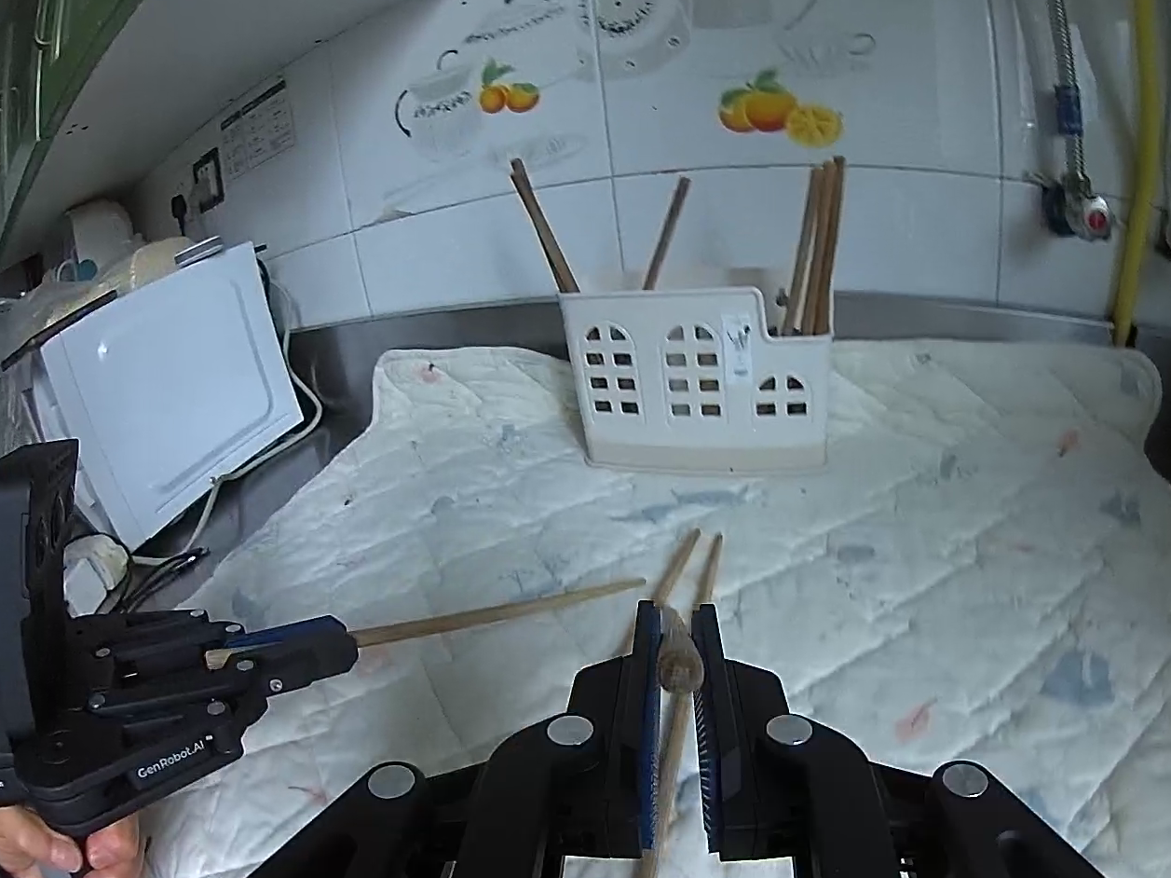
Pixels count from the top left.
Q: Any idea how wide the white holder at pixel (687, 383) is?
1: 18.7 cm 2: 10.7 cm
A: 1
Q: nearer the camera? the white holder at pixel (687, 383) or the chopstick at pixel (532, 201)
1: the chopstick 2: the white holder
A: 1
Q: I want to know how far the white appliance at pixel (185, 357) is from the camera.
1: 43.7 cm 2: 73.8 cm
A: 1
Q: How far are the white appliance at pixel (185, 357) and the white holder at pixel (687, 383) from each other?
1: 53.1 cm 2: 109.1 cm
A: 1
